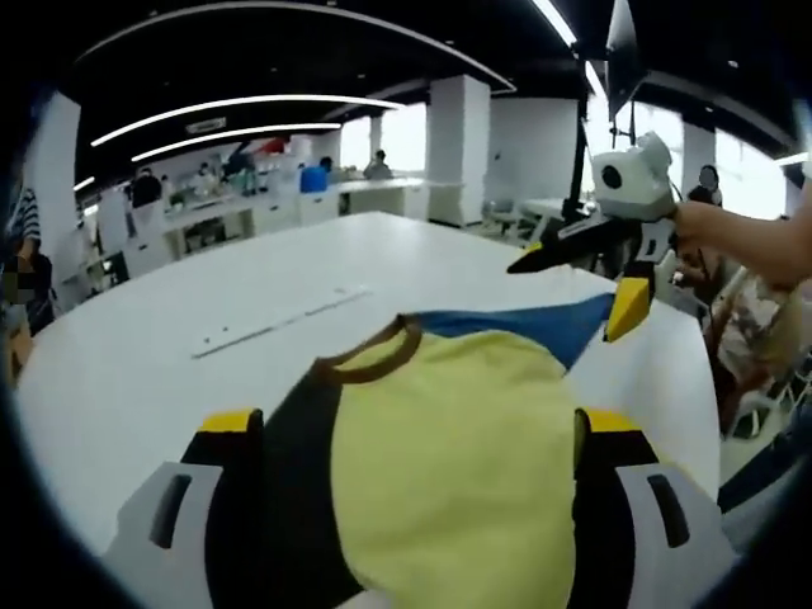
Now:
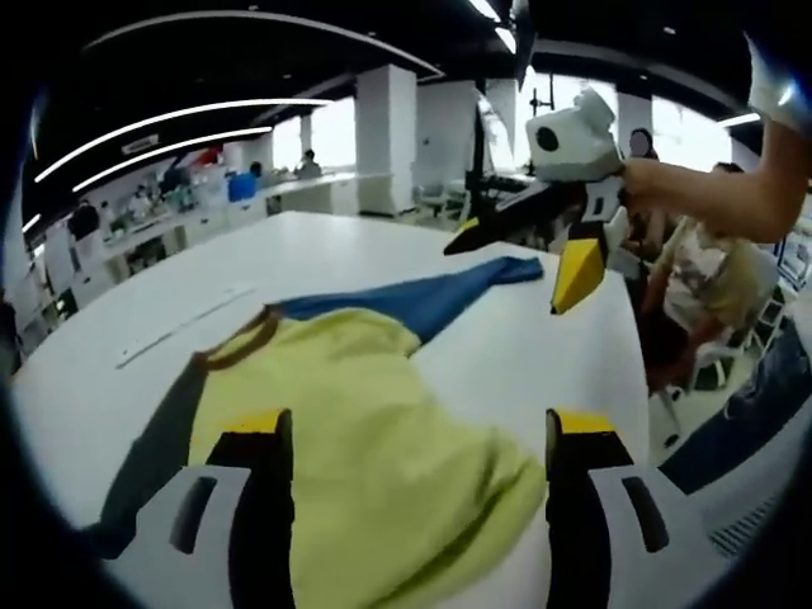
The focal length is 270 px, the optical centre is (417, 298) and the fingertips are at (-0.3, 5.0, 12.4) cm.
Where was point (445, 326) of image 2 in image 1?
[578, 356]
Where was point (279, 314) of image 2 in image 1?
[418, 327]
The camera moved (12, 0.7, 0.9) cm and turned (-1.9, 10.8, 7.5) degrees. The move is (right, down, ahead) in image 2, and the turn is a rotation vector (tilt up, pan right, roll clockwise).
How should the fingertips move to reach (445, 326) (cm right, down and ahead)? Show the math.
Match in image 1: (578, 356)
Lens distortion: too large to triangulate
Depth by eye ≈ 31.1 cm
Right of the camera = (x - centre x) × depth / focal length = (445 - 417) × 31.1 / 270 = 3.2 cm
Down from the camera = (y - centre y) × depth / focal length = (326 - 298) × 31.1 / 270 = 3.2 cm
From the fingertips = (right, down, depth) - fingertips = (3.2, 3.2, 31.1) - (-0.3, 5.0, 12.4) = (3.5, -1.8, 18.7) cm
Would closing now pinch that exact spot? no
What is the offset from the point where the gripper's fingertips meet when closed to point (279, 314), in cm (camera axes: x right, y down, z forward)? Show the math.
Match in image 1: (418, 327)
Lens distortion: too large to triangulate
Depth by eye ≈ 31.6 cm
Right of the camera ≈ -17.8 cm
Down from the camera ≈ 2.0 cm
From the fingertips = (right, down, depth) - fingertips = (-17.8, 2.0, 31.6) - (-0.3, 5.0, 12.4) = (-17.5, -3.0, 19.2) cm
Would closing now pinch that exact spot? no
